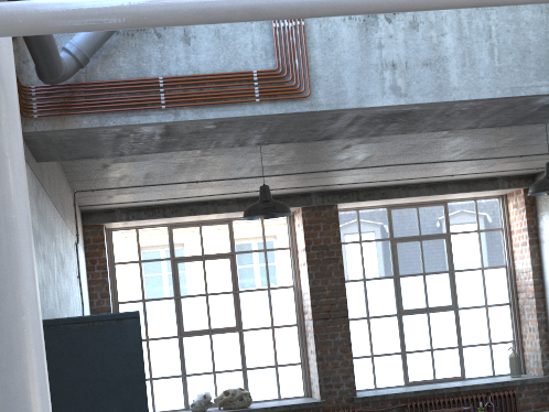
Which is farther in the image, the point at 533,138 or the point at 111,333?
the point at 533,138

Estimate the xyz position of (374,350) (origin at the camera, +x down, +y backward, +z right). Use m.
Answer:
(2.27, -15.24, 1.56)

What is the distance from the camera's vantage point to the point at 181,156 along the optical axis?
10153 mm

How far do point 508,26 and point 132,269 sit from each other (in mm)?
9483

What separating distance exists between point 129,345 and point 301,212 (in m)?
9.41

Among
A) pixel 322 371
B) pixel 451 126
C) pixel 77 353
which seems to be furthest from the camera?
pixel 322 371

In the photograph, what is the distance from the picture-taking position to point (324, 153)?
10916 mm

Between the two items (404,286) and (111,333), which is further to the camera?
(404,286)

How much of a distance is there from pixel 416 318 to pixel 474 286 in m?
1.09

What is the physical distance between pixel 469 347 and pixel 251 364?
11.4 ft

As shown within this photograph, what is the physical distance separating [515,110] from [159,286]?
8953 mm

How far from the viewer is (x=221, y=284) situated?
15.0 metres

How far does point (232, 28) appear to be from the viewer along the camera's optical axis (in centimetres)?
608

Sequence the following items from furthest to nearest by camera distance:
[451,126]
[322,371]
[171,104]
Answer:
1. [322,371]
2. [451,126]
3. [171,104]

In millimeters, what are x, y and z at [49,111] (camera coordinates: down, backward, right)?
(-561, -5852, -1347)

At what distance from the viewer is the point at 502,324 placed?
15.6 meters

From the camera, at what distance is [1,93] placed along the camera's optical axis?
9.50ft

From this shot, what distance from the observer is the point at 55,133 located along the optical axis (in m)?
5.96

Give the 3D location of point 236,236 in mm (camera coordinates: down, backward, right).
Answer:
(473, -15137, -591)

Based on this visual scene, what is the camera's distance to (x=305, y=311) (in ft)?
48.7

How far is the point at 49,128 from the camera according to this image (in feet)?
19.2

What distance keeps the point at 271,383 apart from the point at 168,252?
2578mm

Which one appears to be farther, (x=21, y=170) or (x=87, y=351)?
(x=87, y=351)
